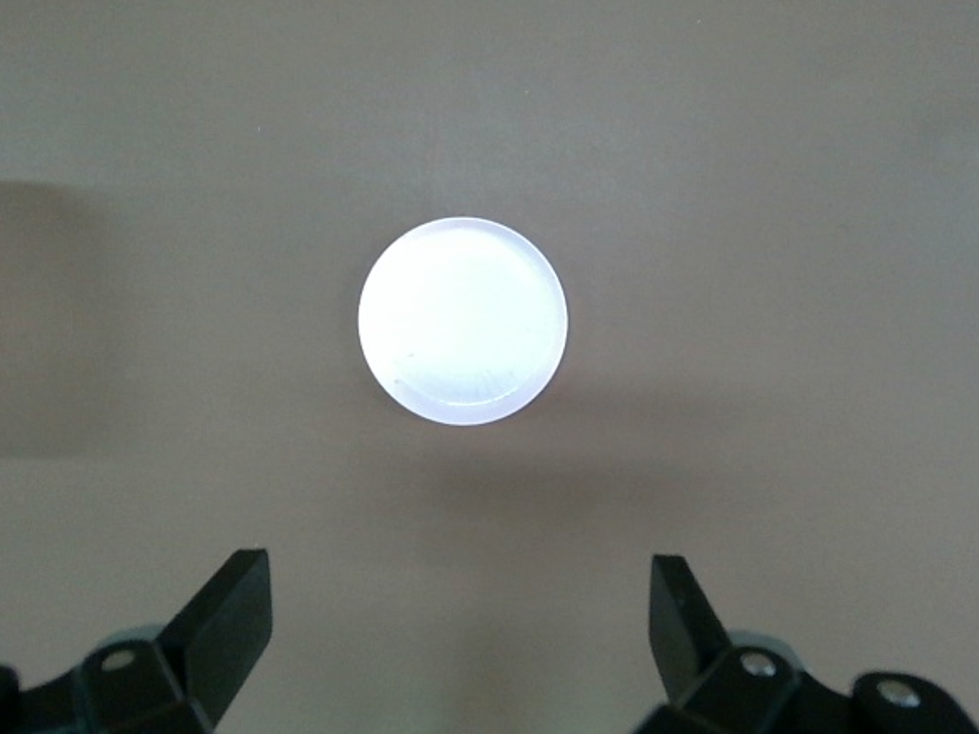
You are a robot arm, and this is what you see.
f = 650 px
**Question:** Do I correct left or right to get aligned with the white plate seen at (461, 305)?
**Answer:** left

**Question:** Along the gripper's pointing direction, would the white plate lie beyond a 0.7 m advance?
**Answer:** nope

**Question:** Find how much the white plate is above or below the end effector axis, per the wrist camera. Give it in m.
**Answer:** 0.036 m up

